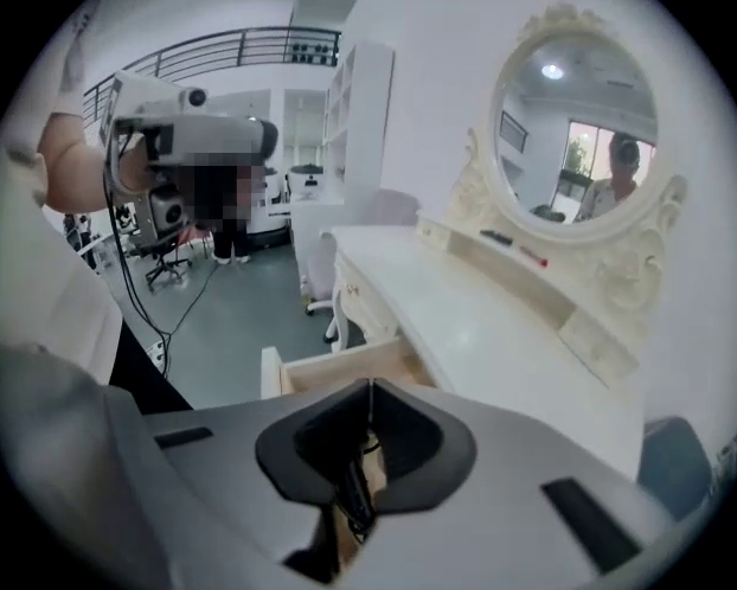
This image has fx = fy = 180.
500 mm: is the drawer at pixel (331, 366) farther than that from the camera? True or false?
False

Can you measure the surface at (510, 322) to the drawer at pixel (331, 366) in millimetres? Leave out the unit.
349

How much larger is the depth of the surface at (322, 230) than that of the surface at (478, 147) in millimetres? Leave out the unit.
746

